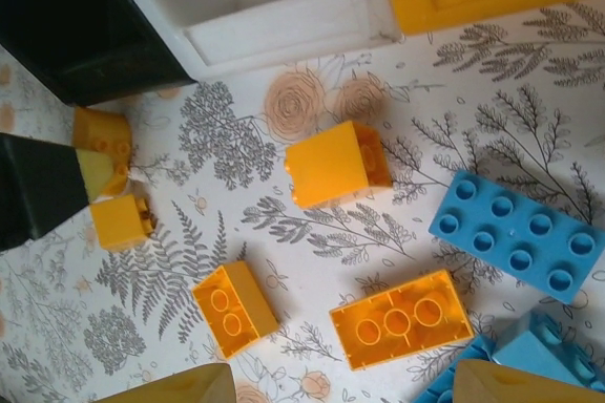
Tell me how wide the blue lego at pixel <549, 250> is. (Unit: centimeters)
~3.0 cm
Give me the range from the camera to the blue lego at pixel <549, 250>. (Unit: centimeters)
~16.2 cm
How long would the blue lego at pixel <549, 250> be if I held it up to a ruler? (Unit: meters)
~0.062 m
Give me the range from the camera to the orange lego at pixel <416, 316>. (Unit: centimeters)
~18.7 cm
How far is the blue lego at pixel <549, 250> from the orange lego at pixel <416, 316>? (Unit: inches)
~2.5 in
